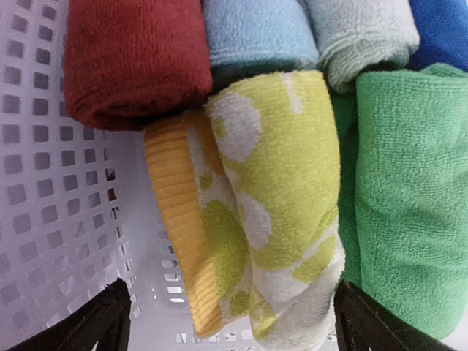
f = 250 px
Q1. To tow the pale blue roll at column 257, row 36 over to the dark red roll at column 137, row 56, which way should the robot drag it, left or right?
A: left B: right
A1. A

Q2. Drag the dark red roll at column 137, row 56 horizontally toward the nearest side edge of the frame. Which of its sides is at the back, right or left?
A: right B: left
A2. A

